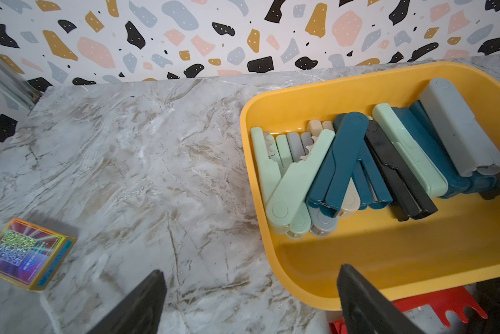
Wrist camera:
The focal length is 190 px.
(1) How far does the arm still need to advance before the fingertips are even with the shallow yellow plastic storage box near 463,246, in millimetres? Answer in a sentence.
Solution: The axial distance from the jaws to the shallow yellow plastic storage box near 463,246 is 100 millimetres.
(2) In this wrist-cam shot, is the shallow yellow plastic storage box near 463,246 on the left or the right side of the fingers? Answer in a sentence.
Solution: Measured against the claw, the shallow yellow plastic storage box near 463,246 lies right.
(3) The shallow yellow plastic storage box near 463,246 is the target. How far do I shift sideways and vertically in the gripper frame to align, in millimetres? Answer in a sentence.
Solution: It's 254 millimetres to the right and 89 millimetres down in the gripper's frame.
